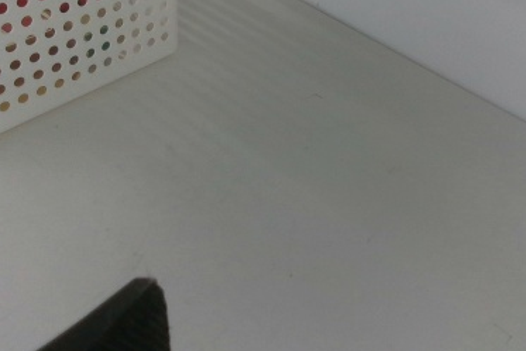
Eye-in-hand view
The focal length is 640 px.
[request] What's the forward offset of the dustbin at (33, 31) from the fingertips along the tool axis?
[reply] 37.3 centimeters.
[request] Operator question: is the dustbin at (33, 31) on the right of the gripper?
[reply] No.
